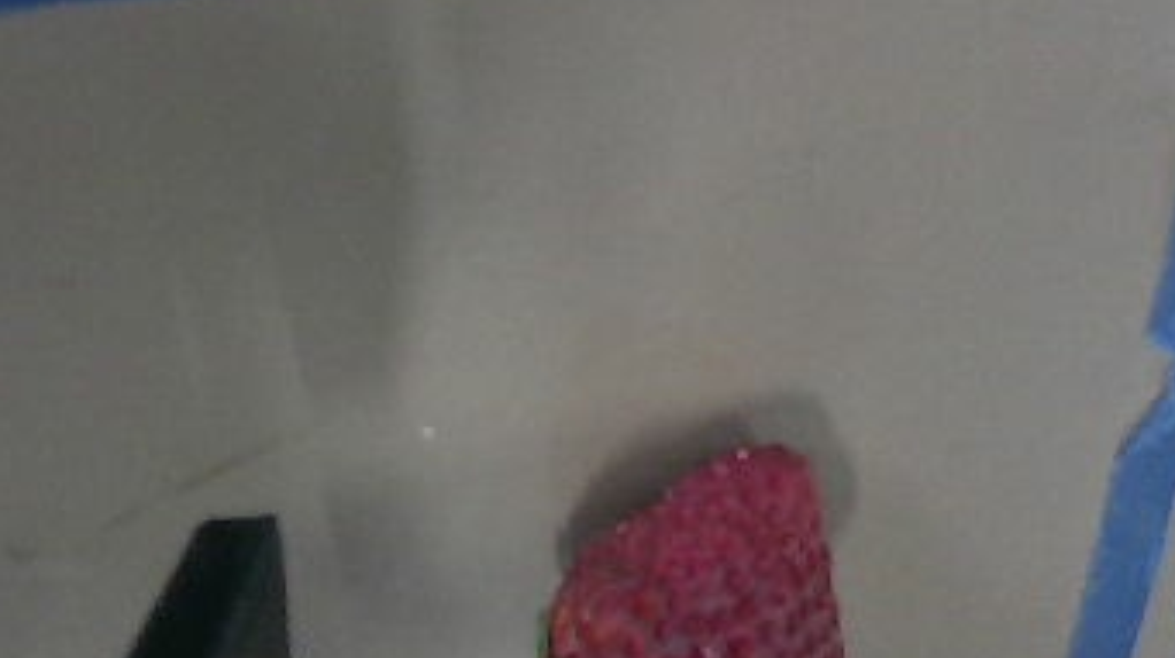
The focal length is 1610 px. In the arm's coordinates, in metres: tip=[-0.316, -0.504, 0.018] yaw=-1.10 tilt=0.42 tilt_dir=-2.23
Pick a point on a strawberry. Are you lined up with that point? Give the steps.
Strawberry: at (694, 635)
Where the gripper would land: (705, 484)
Gap right in the image ~ -0.004 m
Gap up in the image ~ -0.009 m
Image right, in the arm's axes = (cos(yaw), sin(yaw)) = (cos(-1.10), sin(-1.10)) = (0.454, -0.891)
Image up, in the arm's axes = (-sin(yaw), cos(yaw)) = (0.891, 0.454)
Move = gap right * image right + gap up * image up = -0.004 * (0.454, -0.891) + (-0.009) * (0.891, 0.454) = (-0.010, -0.001) m
New position = tip + move = (-0.316, -0.504) + (-0.010, -0.001) = (-0.326, -0.505) m
Length of the move = sqrt((-0.010)**2 + (-0.001)**2) = 0.010 m
Lined up (within 0.02 m)? 0.010 < 0.02, so yes
